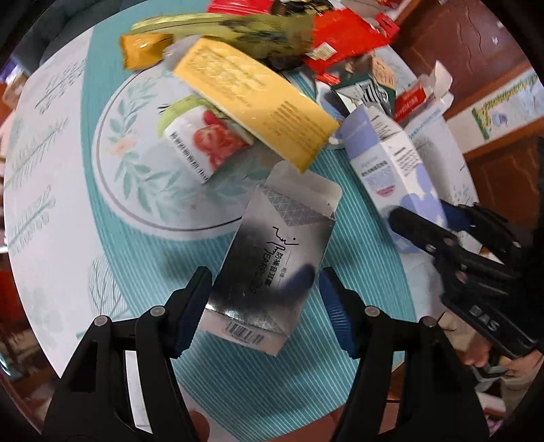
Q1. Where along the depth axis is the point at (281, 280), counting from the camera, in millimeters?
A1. 127

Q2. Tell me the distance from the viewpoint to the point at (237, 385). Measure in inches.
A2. 5.4

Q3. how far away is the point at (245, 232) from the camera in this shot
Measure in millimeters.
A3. 130

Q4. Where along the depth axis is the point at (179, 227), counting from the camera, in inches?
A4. 6.0

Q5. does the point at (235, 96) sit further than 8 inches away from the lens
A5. no

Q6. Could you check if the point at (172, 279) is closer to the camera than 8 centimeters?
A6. no

